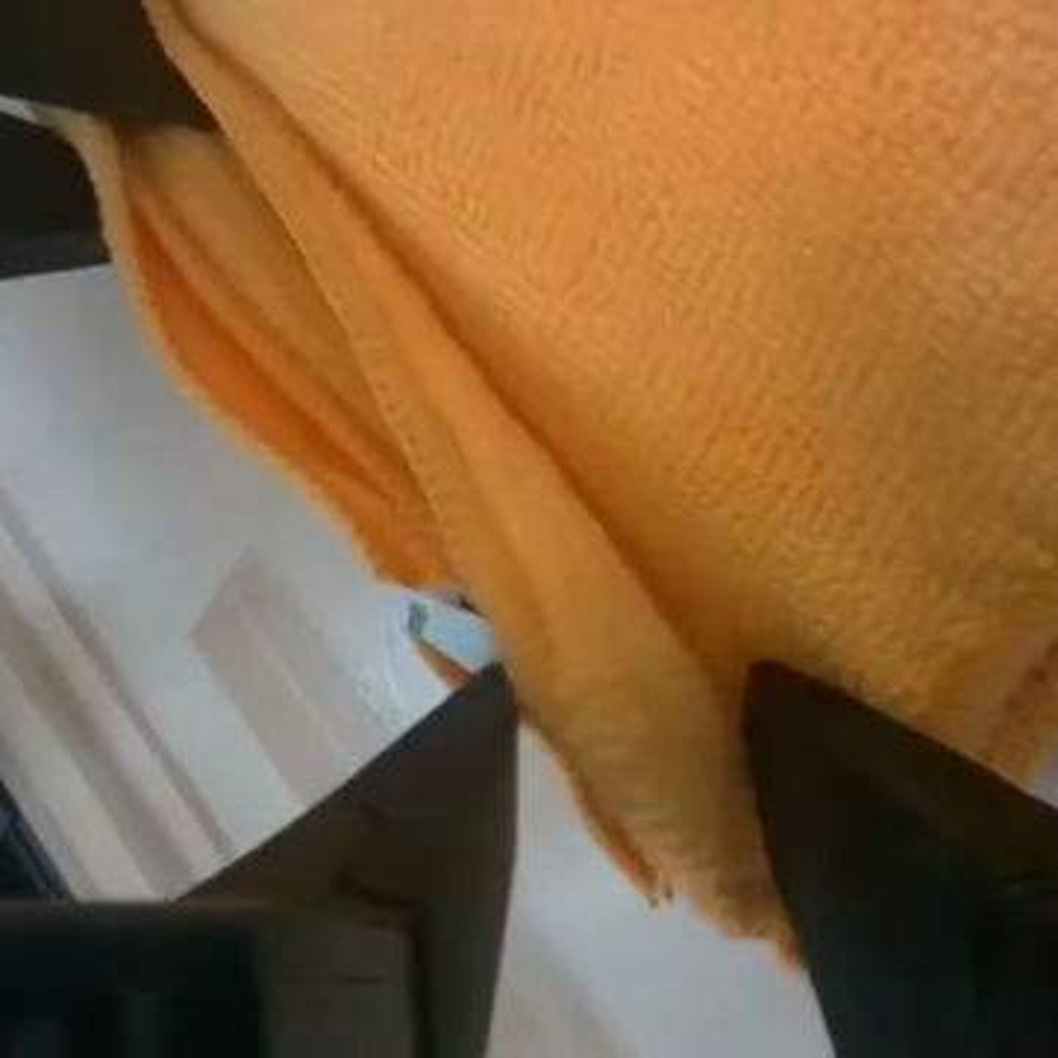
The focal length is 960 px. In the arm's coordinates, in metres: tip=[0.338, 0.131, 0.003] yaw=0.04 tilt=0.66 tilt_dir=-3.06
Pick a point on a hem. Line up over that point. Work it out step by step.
Hem: at (615, 747)
Where the gripper would land: (636, 696)
Error right in the picture: about 0.003 m
Error up in the picture: about -0.001 m
Picture right, in the arm's axes = (cos(yaw), sin(yaw)) = (cos(0.04), sin(0.04)) = (0.999, 0.040)
Picture up, in the arm's axes = (-sin(yaw), cos(yaw)) = (-0.040, 0.999)
Move = error right * picture right + error up * picture up = 0.003 * (0.999, 0.040) + (-0.001) * (-0.040, 0.999) = (0.003, -0.001) m
Target = tip + move = (0.338, 0.131) + (0.003, -0.001) = (0.341, 0.130) m
Length of the move = sqrt(0.003^2 + (-0.001)^2) = 0.003 m
Lined up before the move (within 0.02 m)? 0.003 < 0.02, so yes
